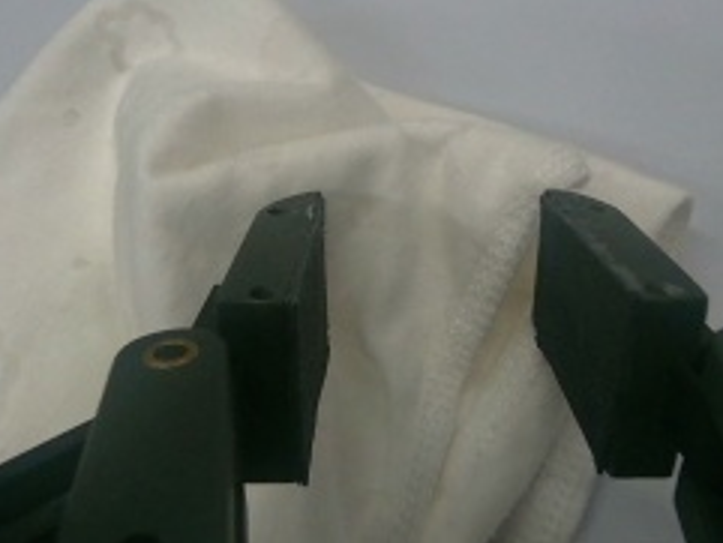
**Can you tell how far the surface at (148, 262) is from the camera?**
~12.1 centimeters

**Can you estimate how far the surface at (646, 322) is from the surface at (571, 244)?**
~1.9 centimeters

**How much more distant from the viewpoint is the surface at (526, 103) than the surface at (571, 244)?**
~4.8 centimeters

